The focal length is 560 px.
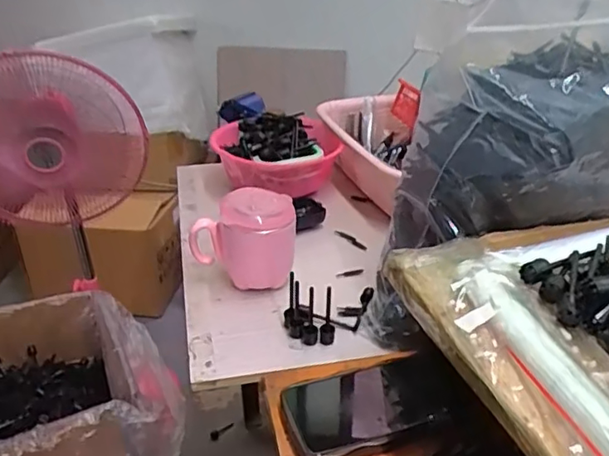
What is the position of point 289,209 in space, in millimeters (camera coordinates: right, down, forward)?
(-15, -20, 592)

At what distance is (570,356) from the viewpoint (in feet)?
1.015

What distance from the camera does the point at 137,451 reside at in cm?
87.2

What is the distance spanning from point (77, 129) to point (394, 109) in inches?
22.06

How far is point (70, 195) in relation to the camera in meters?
1.014

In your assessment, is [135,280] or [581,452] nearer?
[581,452]

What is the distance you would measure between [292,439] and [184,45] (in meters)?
1.336

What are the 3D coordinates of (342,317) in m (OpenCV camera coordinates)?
(0.039, 0.092, 0.581)

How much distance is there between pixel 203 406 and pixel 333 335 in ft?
3.064

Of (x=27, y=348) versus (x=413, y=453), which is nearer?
(x=413, y=453)

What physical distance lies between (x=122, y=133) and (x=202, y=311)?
54.2 centimetres

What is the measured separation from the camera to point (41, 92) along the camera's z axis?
39.59 inches

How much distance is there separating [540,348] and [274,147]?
526 mm

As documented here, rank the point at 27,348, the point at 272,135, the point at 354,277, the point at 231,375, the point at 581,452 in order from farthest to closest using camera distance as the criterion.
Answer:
the point at 27,348 → the point at 272,135 → the point at 354,277 → the point at 231,375 → the point at 581,452

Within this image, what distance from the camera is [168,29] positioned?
169.0 centimetres

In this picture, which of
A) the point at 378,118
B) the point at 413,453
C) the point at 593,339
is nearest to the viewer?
the point at 593,339

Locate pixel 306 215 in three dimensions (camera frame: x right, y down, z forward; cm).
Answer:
(0.3, -1.6, 75.4)

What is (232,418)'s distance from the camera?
1340 millimetres

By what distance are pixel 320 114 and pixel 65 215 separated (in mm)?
523

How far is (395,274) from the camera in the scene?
416 millimetres

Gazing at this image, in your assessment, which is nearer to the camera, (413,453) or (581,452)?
(581,452)

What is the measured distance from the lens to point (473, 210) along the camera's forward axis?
1.565ft

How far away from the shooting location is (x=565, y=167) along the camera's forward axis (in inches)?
16.87
